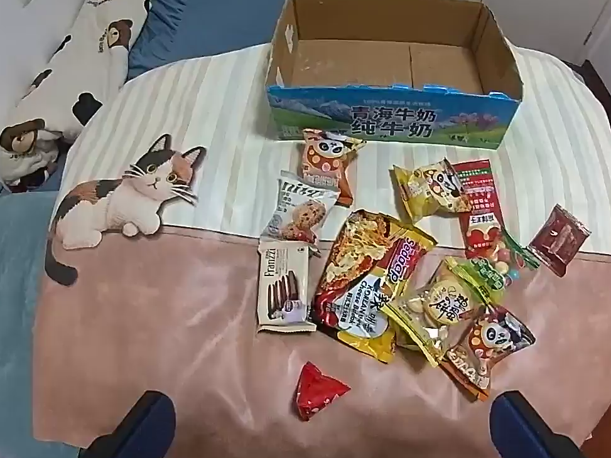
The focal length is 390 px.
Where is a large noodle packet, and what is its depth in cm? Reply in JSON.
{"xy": [369, 282], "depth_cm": 47.1}
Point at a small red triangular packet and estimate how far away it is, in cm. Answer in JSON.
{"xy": [319, 388], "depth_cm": 44.1}
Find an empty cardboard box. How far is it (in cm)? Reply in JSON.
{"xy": [391, 68], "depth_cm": 58.0}
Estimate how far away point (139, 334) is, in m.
0.448
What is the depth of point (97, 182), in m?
0.503
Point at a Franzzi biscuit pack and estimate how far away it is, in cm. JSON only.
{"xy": [284, 288], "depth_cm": 47.9}
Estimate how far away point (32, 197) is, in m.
0.793
